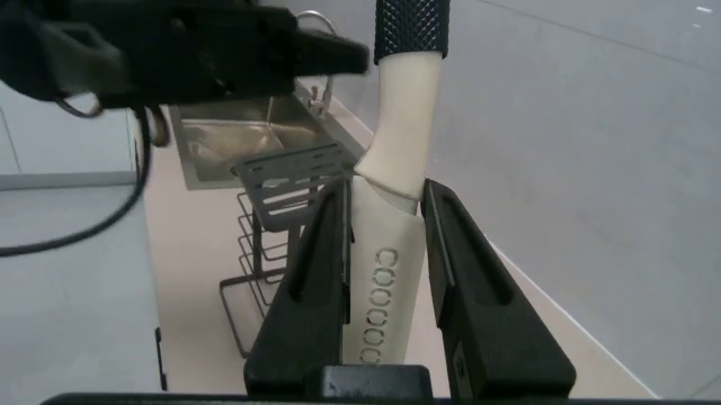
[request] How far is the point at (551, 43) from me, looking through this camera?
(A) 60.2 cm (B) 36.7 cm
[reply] A
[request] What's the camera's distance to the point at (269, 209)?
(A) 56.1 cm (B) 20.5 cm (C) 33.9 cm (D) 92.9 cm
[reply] C
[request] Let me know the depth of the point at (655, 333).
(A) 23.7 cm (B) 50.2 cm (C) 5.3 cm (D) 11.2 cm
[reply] B
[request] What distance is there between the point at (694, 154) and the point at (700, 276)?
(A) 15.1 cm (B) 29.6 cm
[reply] A
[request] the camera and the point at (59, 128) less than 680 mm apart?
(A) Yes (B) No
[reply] B
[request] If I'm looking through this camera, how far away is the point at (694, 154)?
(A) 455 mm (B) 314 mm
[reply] A
